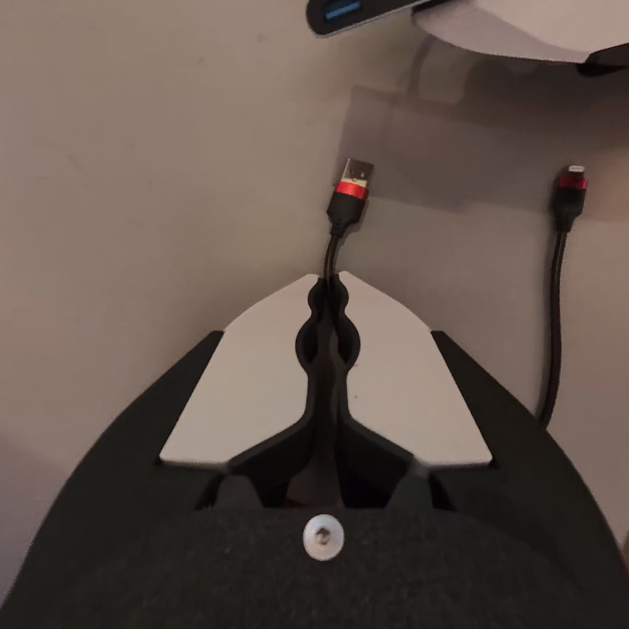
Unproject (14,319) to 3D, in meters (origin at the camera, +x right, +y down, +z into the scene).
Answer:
(-0.123, 0.001, 0.147)

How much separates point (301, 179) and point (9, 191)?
13.0 centimetres

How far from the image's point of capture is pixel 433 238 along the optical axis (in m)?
0.148

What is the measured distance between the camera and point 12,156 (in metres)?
0.159

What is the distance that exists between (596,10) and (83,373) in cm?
21.3

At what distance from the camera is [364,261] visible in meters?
0.147

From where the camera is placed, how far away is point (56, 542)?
5.5cm

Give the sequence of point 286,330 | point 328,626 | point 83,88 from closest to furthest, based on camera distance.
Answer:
1. point 328,626
2. point 286,330
3. point 83,88

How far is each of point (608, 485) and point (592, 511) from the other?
10.9 centimetres

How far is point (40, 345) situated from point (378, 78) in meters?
0.194

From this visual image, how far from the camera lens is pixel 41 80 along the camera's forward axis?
0.164m

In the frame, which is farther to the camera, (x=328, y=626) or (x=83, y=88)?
(x=83, y=88)

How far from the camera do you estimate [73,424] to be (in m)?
0.140

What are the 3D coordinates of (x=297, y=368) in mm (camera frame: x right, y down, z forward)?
(-4, 13, 84)

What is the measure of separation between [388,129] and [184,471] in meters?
0.160

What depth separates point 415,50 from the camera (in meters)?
0.163

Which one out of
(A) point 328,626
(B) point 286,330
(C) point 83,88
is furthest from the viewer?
(C) point 83,88

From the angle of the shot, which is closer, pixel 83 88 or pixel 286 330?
pixel 286 330

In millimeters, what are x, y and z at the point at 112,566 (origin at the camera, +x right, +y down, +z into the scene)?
(-27, 34, 49)

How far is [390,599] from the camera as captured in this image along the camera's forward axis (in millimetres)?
44

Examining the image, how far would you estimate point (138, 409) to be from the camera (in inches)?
2.96

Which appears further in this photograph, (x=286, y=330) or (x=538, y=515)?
(x=286, y=330)
